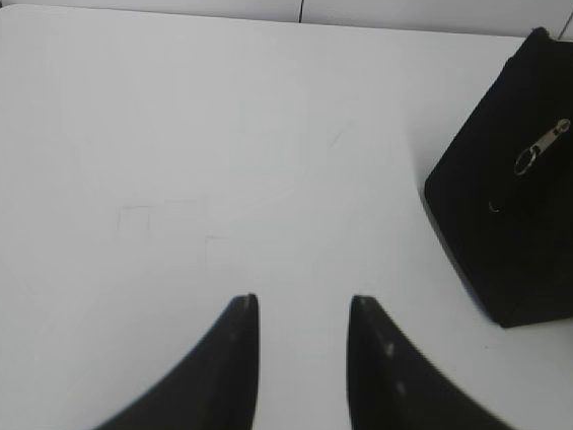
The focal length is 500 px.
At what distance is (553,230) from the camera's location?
0.303m

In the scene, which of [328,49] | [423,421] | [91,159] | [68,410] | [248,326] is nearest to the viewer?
[423,421]

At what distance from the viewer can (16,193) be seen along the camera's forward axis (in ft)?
1.321

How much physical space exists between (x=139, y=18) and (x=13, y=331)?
42.9 cm

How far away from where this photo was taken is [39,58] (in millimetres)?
537

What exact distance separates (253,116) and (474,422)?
0.451 meters

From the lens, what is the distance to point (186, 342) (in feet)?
1.077

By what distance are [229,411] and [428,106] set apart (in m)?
0.505

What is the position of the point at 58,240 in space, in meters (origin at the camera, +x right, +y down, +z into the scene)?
(-0.168, 0.019, 0.374)

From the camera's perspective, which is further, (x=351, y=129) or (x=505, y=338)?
(x=351, y=129)

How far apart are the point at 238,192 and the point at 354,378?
324 millimetres

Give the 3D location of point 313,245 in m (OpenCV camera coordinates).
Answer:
(0.022, 0.024, 0.390)

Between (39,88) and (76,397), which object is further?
(39,88)

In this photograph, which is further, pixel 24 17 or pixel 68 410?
pixel 24 17

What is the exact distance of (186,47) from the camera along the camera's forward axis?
57.7 cm

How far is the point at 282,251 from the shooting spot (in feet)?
1.260

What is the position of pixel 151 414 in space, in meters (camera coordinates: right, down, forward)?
(-0.019, 0.028, 0.073)

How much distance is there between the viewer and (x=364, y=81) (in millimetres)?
559

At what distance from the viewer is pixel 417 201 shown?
0.433 m

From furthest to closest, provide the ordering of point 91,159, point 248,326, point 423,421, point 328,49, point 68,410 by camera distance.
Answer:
point 328,49 → point 91,159 → point 68,410 → point 248,326 → point 423,421

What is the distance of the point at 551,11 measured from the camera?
0.651 meters

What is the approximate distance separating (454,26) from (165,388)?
0.695 meters

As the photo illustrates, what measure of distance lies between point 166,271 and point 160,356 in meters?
0.065
